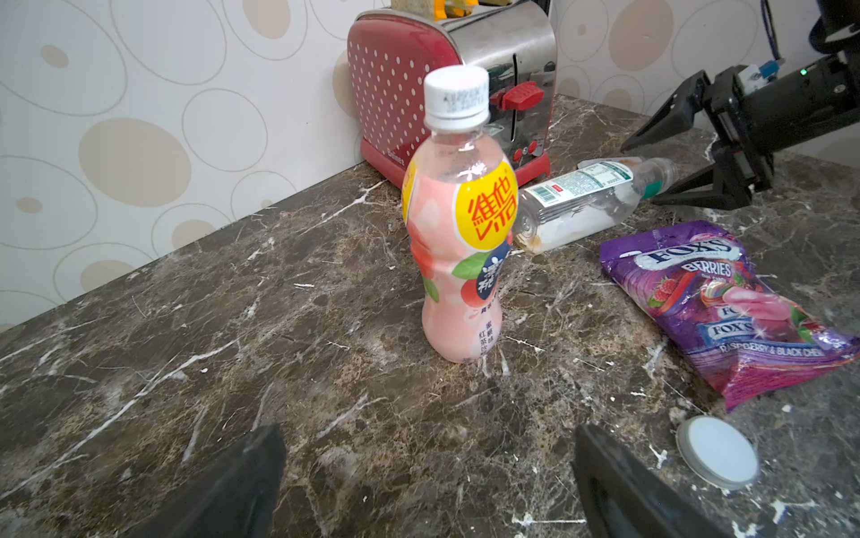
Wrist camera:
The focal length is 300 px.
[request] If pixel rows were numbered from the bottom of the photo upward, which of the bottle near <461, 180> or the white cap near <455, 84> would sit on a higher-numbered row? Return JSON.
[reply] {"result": "the white cap"}
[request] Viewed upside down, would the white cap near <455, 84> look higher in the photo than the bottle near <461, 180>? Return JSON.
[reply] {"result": "no"}
